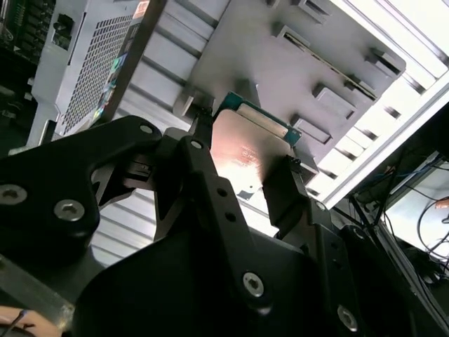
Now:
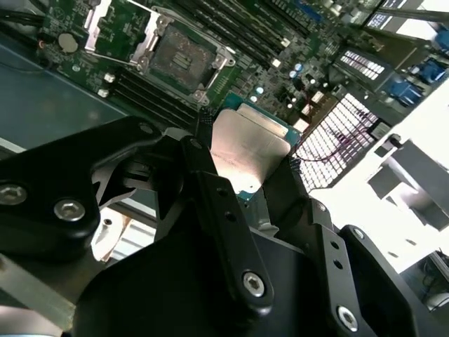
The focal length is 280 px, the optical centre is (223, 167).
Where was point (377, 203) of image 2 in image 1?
hidden
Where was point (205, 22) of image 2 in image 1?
out of view
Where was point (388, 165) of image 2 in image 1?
hidden
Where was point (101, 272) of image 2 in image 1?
on the gripper
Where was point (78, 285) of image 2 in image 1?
on the gripper
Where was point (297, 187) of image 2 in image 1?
on the gripper
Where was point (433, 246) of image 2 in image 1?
hidden
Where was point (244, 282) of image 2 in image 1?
on the gripper
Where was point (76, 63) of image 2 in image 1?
out of view
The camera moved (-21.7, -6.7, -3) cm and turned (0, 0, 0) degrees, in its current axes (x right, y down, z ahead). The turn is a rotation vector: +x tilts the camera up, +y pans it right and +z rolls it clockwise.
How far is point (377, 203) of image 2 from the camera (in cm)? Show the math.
Match in image 1: hidden, so can't triangulate
Estimated depth ≈ 44.4 cm
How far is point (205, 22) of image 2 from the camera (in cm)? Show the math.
Match in image 1: out of view, so can't triangulate
Estimated depth ≈ 29.1 cm
